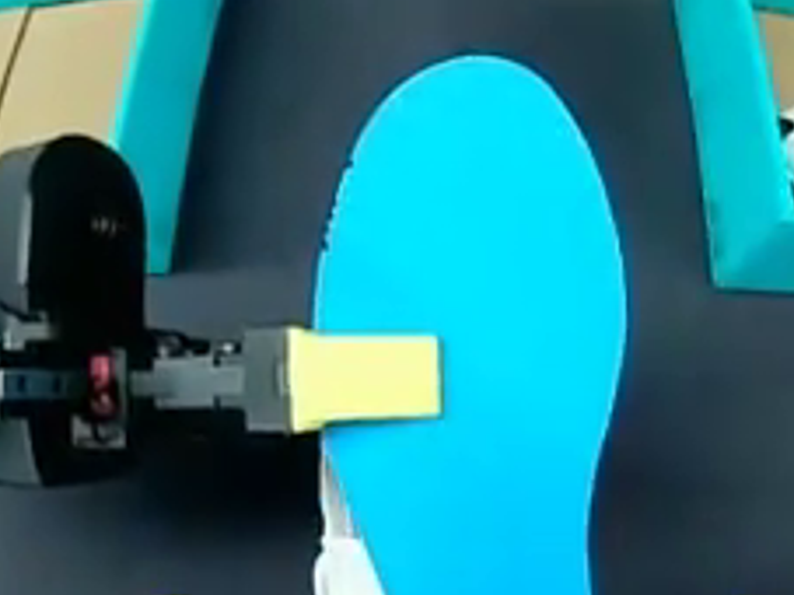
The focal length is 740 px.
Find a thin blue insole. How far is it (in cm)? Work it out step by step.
Position in the image: (473, 232)
Edges: (334, 462), (596, 462)
Size in the image = 596 − 334 = 262 px
Real size ≈ 7.2 cm
Distance from the camera = focal length × real size / size in the image = 740 × 7.2 / 262 = 20.3 cm
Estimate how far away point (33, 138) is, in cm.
56.2
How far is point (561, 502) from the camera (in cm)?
19.6
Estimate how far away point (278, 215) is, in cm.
56.0
